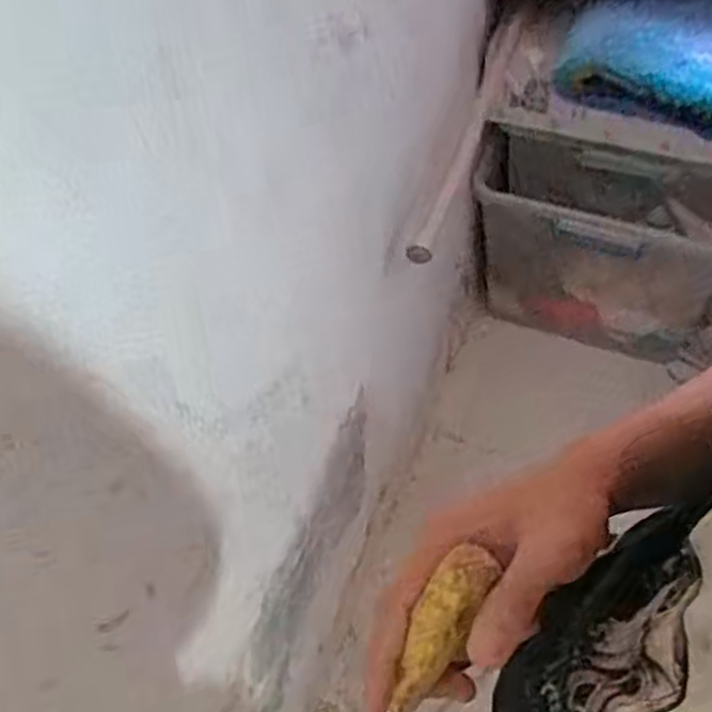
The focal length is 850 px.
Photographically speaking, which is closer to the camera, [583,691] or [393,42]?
[583,691]

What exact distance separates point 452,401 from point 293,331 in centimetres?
39.4

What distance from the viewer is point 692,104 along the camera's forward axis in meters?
1.058

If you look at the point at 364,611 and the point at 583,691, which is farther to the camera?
the point at 364,611

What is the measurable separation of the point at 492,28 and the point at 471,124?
0.435ft

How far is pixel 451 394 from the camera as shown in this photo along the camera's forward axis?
5.214 feet

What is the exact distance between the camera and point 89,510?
554 millimetres

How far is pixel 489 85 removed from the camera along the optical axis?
1.214m

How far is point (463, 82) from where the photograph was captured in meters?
1.187

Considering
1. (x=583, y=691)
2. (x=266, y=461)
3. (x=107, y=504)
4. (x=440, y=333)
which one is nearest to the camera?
(x=583, y=691)

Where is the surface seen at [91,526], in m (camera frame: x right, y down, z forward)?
(-0.171, 0.111, 0.563)

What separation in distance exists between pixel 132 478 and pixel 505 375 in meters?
1.120

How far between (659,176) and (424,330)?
46.1 cm

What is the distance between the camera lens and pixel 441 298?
57.72 inches

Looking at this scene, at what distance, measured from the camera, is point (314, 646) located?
4.311ft

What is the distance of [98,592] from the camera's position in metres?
0.591

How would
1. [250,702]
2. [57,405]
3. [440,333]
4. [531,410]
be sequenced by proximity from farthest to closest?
[531,410] > [440,333] > [250,702] > [57,405]

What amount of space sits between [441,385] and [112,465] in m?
1.057

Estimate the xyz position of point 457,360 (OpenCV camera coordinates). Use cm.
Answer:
(18.7, 0.8, 155.9)

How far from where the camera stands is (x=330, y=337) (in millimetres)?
1395

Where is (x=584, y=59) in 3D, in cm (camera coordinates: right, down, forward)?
(29.5, -38.3, 109.6)

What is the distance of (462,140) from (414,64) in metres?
0.182
